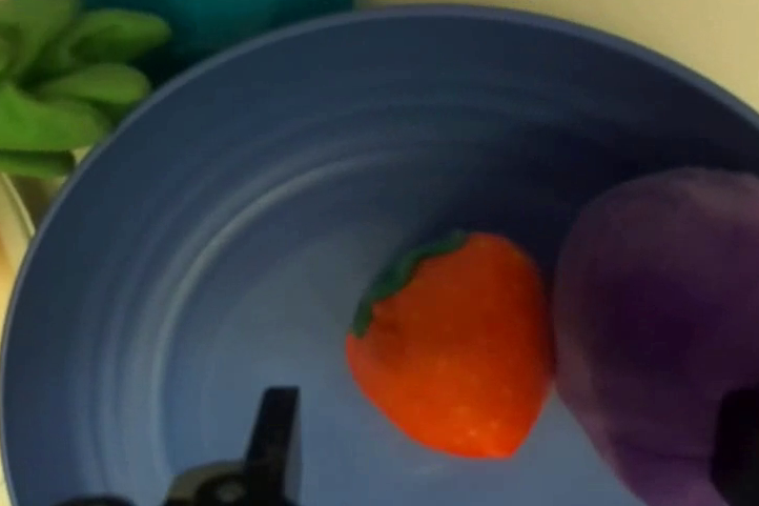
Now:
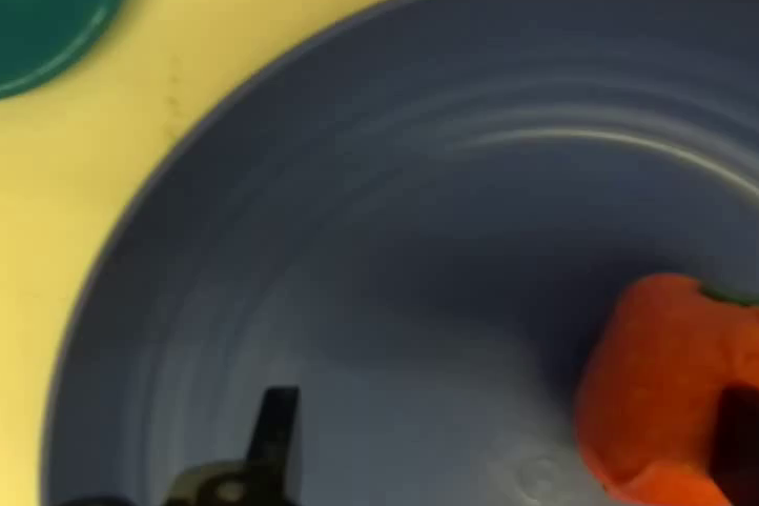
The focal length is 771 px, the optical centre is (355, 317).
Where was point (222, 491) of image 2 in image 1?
on the gripper
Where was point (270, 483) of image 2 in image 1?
on the gripper
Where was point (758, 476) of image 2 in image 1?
on the gripper
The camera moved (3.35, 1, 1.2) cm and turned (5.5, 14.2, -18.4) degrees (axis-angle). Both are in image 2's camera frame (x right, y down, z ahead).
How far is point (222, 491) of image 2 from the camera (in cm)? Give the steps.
Same point in image 1: it moves with the camera, so can't triangulate
Estimated depth ≈ 11.4 cm
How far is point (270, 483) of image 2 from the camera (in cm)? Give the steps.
Same point in image 1: it moves with the camera, so can't triangulate
Estimated depth ≈ 12.1 cm
